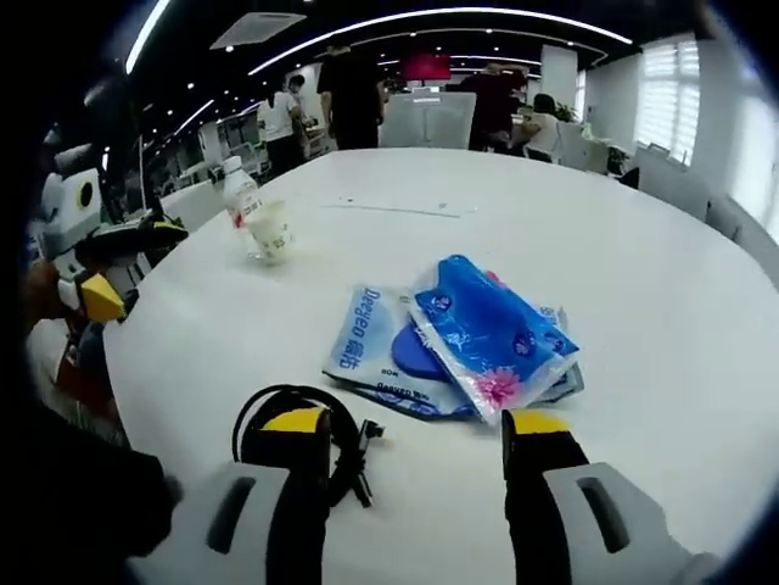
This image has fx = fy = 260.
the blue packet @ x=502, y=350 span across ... 79 mm
